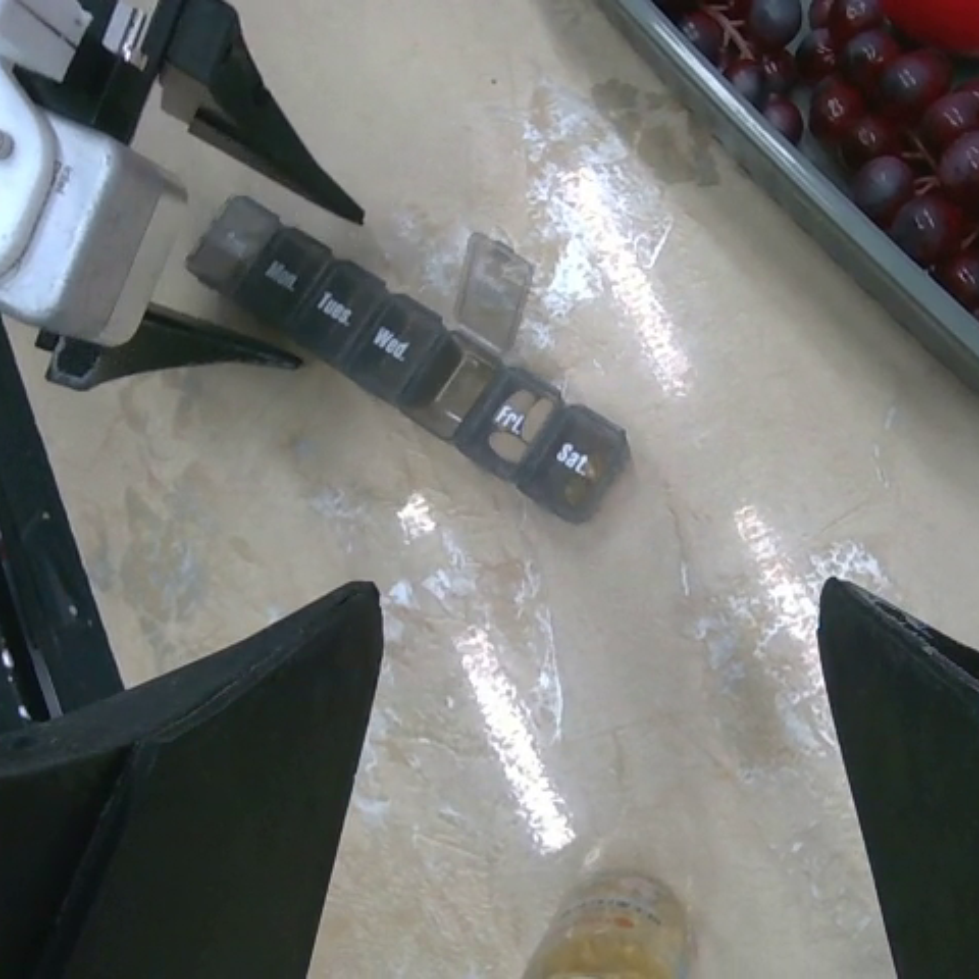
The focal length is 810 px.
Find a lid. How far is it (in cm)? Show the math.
Location: (496, 274)
Edges: (461, 285), (525, 301)
Span in the image = √((525 − 461)² + (301 − 285)²) = 66 px
Physical span ≈ 2.7 cm
Depth = focal length × physical span / span in the image = 810 × 2.7 / 66 = 33.1 cm
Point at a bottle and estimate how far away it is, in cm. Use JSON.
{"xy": [619, 926], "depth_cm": 24.4}
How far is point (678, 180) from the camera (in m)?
0.330
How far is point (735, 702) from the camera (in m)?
0.295
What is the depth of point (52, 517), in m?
0.347
